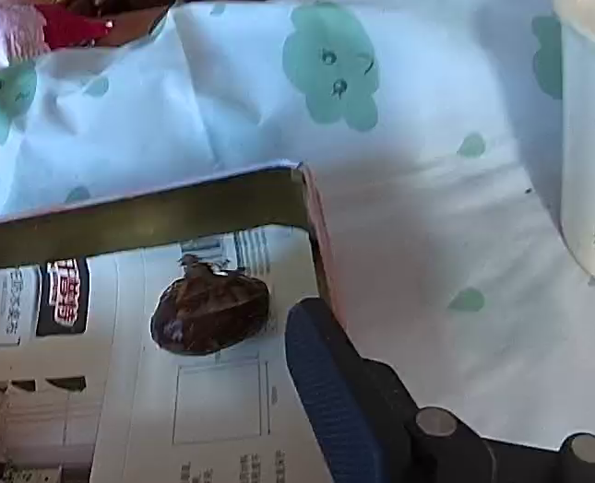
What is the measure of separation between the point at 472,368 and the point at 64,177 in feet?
0.665

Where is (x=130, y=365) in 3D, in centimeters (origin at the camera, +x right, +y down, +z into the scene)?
(-6.0, 4.8, 20.4)

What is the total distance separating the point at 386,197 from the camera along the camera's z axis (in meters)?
0.248

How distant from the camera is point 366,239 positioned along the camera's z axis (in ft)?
0.767

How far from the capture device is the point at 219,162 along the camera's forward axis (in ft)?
0.854

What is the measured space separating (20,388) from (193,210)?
0.327 ft

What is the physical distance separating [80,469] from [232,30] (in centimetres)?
20.8

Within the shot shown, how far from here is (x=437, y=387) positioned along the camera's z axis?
0.182 m

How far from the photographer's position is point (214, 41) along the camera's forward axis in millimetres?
263

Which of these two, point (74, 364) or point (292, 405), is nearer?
point (292, 405)

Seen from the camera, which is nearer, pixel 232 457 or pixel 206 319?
pixel 232 457

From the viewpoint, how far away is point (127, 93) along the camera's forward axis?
255mm

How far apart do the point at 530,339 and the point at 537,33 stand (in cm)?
14.7

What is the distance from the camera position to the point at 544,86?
0.243 m

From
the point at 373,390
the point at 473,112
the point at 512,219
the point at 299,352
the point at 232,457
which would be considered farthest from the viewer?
the point at 473,112

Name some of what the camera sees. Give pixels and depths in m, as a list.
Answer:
- dark brown fruit [210, 309]: 0.195 m

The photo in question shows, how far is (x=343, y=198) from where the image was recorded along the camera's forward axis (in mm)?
252

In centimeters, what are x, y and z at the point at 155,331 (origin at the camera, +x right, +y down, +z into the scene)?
(-4.8, 3.2, 19.3)
